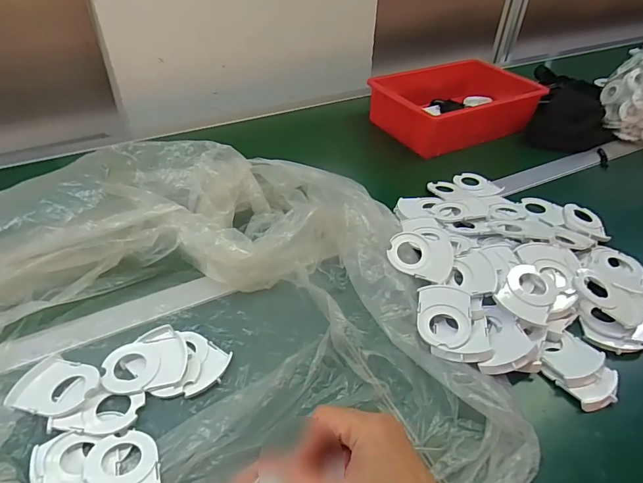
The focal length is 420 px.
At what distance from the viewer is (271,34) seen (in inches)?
45.48

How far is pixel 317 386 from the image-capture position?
1.309 ft

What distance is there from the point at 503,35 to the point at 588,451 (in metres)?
1.031

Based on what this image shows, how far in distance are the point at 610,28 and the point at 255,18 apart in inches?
82.59

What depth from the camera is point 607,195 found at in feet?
2.589

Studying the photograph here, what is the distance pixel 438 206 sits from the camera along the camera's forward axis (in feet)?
1.995

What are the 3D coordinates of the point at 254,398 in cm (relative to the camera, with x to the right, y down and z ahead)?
(-6.2, 14.5, 38.7)

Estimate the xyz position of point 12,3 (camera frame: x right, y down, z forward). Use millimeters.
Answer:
(-946, -727, 1280)

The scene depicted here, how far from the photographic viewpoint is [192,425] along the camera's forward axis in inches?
14.67

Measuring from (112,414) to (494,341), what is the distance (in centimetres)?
37.6

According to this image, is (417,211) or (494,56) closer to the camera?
(417,211)

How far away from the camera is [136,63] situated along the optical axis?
3.384 ft

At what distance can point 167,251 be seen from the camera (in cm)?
47.8

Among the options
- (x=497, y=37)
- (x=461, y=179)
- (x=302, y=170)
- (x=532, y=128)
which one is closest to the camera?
(x=302, y=170)

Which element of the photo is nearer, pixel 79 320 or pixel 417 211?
pixel 79 320

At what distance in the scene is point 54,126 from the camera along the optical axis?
5.081 ft

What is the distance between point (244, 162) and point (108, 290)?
22.5cm

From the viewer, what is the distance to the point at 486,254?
0.497 m

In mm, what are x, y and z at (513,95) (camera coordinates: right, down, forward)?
(358, -272, 782)

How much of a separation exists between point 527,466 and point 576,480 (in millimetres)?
42

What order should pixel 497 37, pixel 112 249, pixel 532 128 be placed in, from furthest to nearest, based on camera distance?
pixel 497 37 > pixel 532 128 > pixel 112 249

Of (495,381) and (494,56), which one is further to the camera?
(494,56)

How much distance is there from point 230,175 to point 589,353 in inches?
17.81
